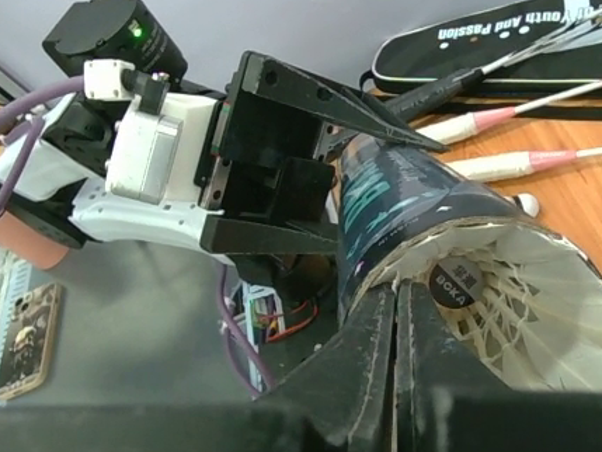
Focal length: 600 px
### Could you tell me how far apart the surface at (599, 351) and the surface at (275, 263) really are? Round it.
roughly 0.40 m

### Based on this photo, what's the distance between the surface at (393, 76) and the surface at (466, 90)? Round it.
roughly 0.10 m

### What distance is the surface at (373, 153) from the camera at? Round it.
roughly 0.31 m

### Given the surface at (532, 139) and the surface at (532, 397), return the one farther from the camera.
the surface at (532, 139)

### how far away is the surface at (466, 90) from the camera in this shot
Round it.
roughly 0.67 m

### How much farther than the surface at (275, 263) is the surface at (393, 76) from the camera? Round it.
roughly 0.20 m

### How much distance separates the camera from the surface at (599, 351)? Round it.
roughly 0.15 m

